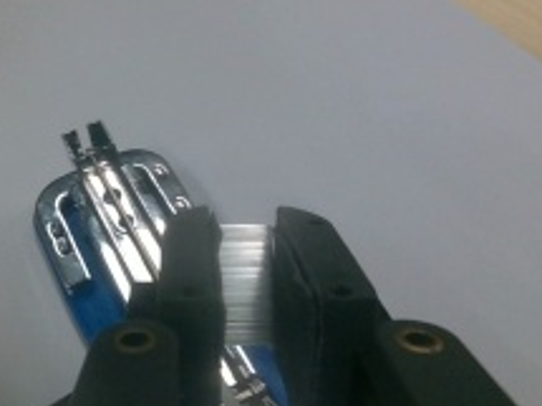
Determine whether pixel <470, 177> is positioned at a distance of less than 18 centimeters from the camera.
No.

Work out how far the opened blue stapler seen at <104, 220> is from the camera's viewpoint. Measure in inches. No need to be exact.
About 7 inches.

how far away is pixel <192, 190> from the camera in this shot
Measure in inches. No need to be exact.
About 9 inches.

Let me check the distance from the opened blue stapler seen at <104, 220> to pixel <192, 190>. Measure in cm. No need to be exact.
About 5 centimeters.

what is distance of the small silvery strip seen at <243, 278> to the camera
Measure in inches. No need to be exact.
About 4 inches.

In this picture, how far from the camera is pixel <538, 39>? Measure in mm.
About 319 millimeters.

